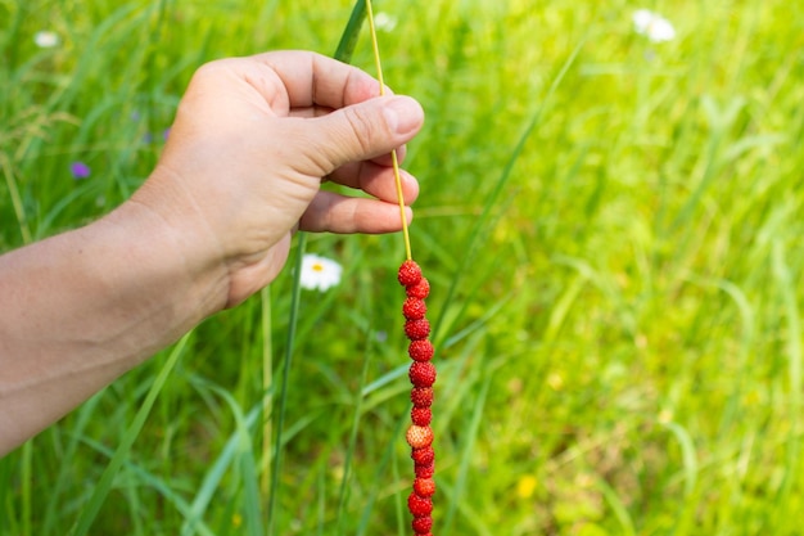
Range to the string of strawberries, in inches? Tell me briefly. -> The string of strawberries is at a depth of 23.4 inches.
